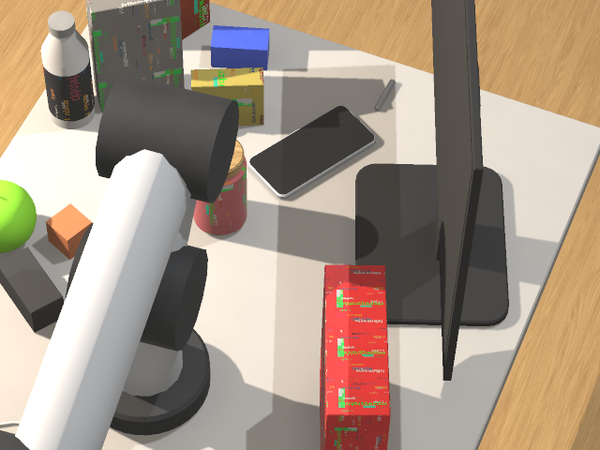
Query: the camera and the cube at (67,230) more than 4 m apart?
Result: nope
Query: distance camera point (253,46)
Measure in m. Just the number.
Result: 2.29
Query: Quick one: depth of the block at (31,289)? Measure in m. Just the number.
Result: 2.07
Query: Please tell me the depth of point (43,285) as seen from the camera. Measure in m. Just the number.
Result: 2.08
